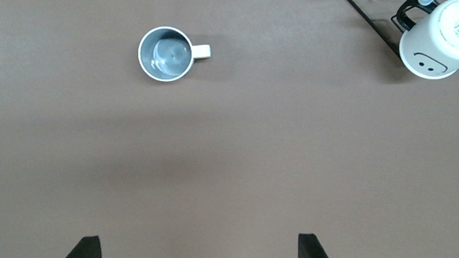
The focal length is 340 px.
[request] What distance along the pointing axis separates the jaws from the cup seen at <450, 38>?
[reply] About 277 mm, forward only.
[request] In the camera on the hand, the cup seen at <450, 38> is how much up or down from the gripper center line?
[reply] A correction of 133 mm up.
[request] To grab the cup seen at <450, 38>, do I steer left or right?
[reply] It's right for the cup seen at <450, 38>.
